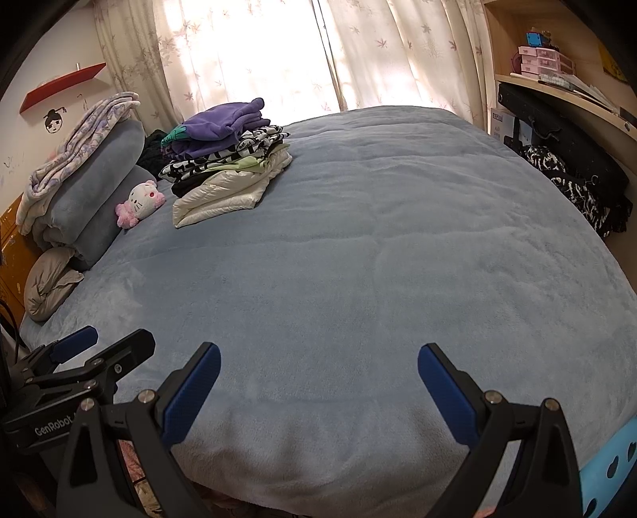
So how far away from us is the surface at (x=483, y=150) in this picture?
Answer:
0.538 m.
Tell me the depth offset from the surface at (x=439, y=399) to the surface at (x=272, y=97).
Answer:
1.023 m.
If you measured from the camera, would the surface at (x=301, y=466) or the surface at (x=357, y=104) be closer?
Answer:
The surface at (x=301, y=466).
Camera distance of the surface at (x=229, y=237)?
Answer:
0.469 m.
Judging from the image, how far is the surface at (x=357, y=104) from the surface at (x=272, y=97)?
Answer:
0.486 m.
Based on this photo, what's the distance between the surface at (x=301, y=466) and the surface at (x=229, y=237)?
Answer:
0.423 m.
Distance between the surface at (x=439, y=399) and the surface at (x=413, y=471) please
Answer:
0.131 m.
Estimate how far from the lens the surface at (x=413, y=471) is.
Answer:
0.147 m.
